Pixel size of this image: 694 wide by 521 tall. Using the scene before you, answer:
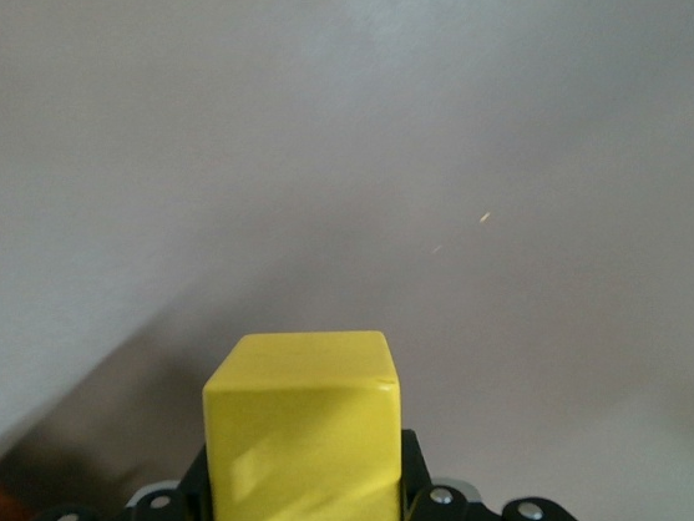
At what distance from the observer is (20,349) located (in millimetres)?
396

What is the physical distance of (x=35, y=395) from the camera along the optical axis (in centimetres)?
40.7

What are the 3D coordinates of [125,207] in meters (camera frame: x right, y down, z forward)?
(-0.172, -0.041, 0.372)

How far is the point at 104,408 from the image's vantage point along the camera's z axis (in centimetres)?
41.3

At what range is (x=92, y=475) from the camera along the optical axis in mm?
430

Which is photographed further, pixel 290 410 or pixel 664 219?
pixel 664 219

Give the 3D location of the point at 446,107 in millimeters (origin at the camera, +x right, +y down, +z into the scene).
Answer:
(75, -114, 365)

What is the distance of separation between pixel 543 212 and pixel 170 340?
1.065ft

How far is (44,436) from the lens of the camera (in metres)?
0.42

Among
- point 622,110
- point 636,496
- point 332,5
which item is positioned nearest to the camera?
point 332,5

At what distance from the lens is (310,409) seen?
0.389ft

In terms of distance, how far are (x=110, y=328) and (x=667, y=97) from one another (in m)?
0.48

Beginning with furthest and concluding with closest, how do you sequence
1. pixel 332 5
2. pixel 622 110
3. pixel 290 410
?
1. pixel 622 110
2. pixel 332 5
3. pixel 290 410

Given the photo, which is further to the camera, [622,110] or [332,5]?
[622,110]

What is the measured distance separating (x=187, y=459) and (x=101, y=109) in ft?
1.00

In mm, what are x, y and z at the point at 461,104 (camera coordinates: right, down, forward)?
(86, -117, 365)

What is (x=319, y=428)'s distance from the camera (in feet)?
0.39

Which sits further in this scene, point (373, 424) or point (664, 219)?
point (664, 219)

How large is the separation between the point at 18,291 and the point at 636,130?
506 millimetres

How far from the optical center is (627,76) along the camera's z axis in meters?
0.36

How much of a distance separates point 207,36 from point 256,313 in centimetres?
21.1

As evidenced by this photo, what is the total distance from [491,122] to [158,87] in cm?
24.8

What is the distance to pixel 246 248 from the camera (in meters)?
0.39
